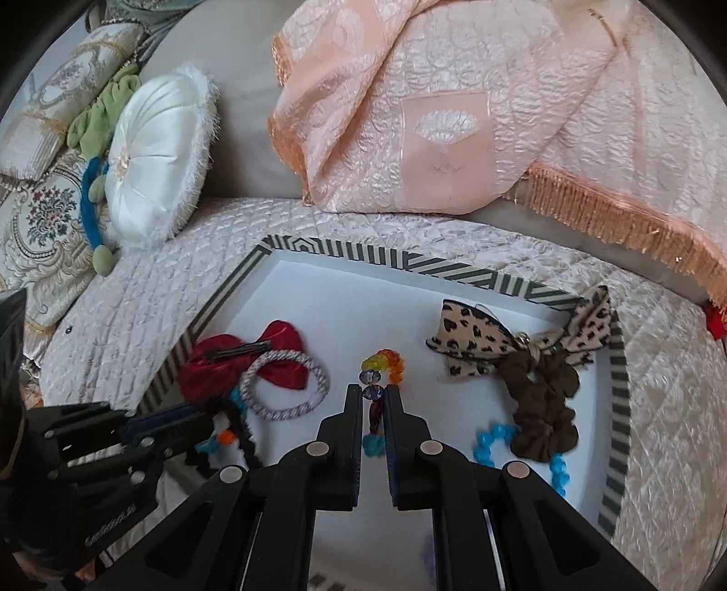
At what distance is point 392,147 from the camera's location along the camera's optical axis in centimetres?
26.5

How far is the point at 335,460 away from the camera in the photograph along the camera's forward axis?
72mm

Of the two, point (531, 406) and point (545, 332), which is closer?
point (531, 406)

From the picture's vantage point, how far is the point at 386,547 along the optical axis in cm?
12.5

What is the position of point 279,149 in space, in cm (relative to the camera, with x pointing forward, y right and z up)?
(30.5, -11.4, 22.8)

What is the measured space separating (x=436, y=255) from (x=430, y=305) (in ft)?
0.24

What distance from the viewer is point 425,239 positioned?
0.944 ft

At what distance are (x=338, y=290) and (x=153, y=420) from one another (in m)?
0.18

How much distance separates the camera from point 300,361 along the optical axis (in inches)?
7.68

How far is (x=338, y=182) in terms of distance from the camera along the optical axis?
32.0cm

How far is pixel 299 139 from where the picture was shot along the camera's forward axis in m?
0.30

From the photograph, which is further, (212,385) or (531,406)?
(212,385)

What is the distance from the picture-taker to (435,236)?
0.954 feet

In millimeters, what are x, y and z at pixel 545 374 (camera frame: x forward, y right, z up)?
(146, 111, -32)

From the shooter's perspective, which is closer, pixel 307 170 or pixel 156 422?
pixel 156 422

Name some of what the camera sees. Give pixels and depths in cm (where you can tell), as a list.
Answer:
- rainbow bead bracelet [383,364]
- black scrunchie [241,430]: 16.3 cm
- leopard bow [481,346]: 16.5 cm
- brown scrunchie [540,409]: 13.1 cm

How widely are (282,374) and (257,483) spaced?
136mm

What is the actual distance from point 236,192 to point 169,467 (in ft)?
1.68
